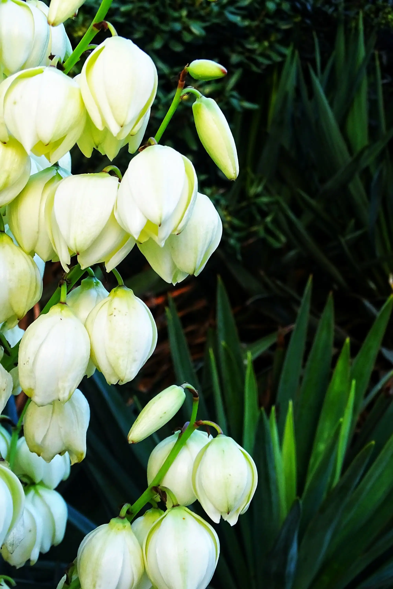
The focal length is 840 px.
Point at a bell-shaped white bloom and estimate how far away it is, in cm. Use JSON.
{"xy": [118, 86], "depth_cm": 40.3}
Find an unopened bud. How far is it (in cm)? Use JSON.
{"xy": [157, 413], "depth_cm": 44.2}
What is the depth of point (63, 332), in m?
0.421
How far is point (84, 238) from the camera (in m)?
0.409
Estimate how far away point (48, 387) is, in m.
0.421
